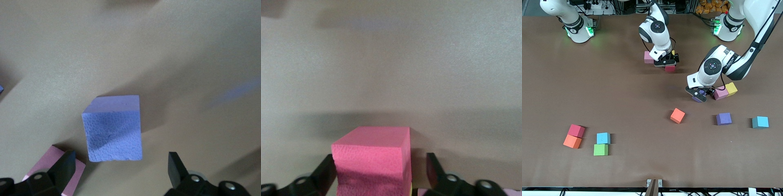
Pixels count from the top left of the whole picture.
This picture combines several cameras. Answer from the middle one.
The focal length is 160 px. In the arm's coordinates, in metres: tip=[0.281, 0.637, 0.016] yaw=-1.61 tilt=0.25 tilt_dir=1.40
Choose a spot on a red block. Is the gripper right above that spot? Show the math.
Red block: pixel (372, 157)
Where the gripper would land: (382, 156)
Offset right in the image ≈ 0.006 m, ignoring height (the point only appears left of the landing spot because of the viewpoint)
Offset up in the image ≈ 0.019 m
Image right, in the arm's axes = (cos(yaw), sin(yaw)) = (cos(-1.61), sin(-1.61)) = (-0.039, -0.999)
Image up, in the arm's axes = (-sin(yaw), cos(yaw)) = (0.999, -0.039)
Move = offset right × image right + offset up × image up = 0.006 × (-0.039, -0.999) + 0.019 × (0.999, -0.039) = (0.019, -0.007) m
Target = tip + move = (0.281, 0.637) + (0.019, -0.007) = (0.300, 0.630) m
Distance to move = √(0.019² + (-0.007)²) = 0.02025 m
Lined up (within 0.02 m)? 0.02025 ≥ 0.02, so no
